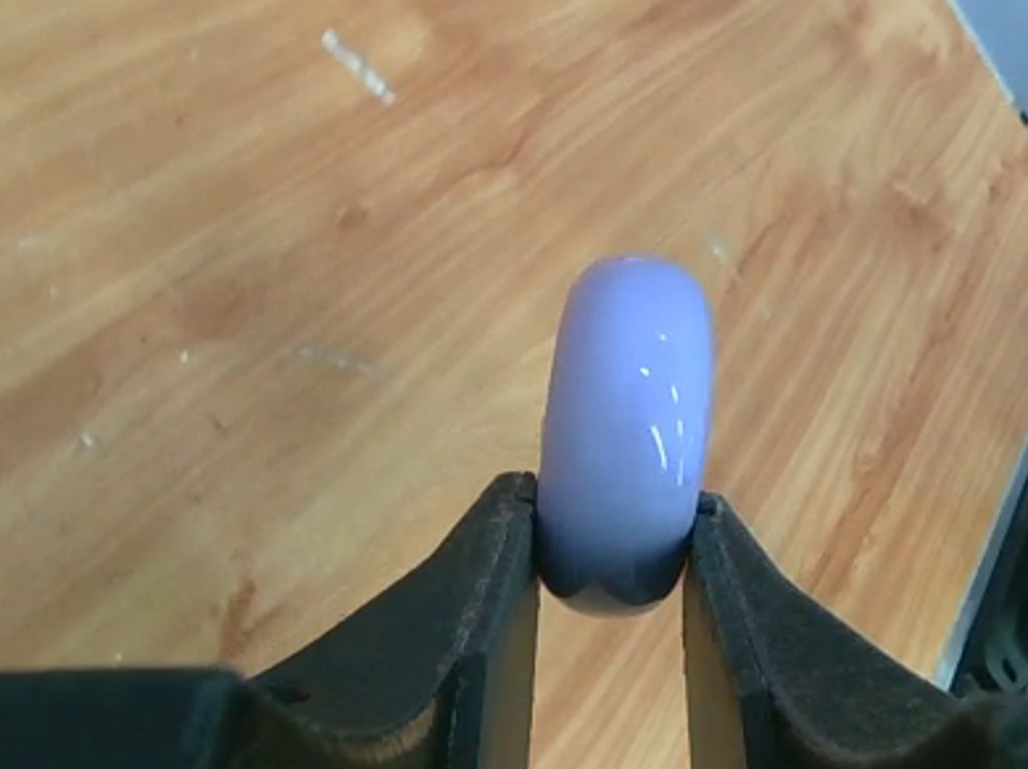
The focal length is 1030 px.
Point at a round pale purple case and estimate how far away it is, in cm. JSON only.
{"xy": [626, 433], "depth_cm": 12.0}
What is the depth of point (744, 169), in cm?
40.1
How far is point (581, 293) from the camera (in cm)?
13.0
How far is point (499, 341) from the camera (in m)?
0.30
